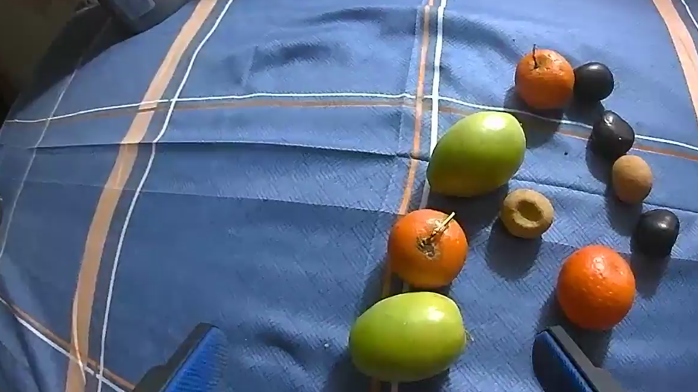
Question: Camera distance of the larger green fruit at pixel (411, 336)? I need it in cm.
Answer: roughly 14.4 cm

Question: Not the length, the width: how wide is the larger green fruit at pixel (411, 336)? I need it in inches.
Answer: roughly 2.0 in

